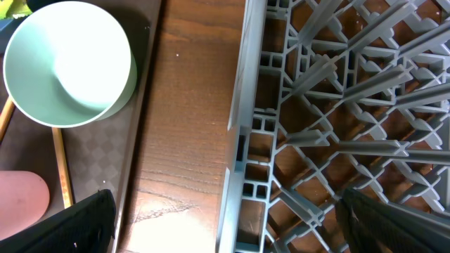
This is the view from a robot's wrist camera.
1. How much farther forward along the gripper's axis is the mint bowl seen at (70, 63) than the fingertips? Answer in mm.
Close to 186 mm.
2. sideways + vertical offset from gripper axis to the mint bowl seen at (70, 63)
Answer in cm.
It's 17.2 cm left and 2.9 cm up in the gripper's frame.
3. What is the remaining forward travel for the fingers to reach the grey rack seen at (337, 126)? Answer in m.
Around 0.152 m to go.
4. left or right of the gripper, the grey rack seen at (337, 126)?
right
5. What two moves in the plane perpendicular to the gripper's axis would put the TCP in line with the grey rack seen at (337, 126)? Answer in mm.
Go 123 mm right and 32 mm down.
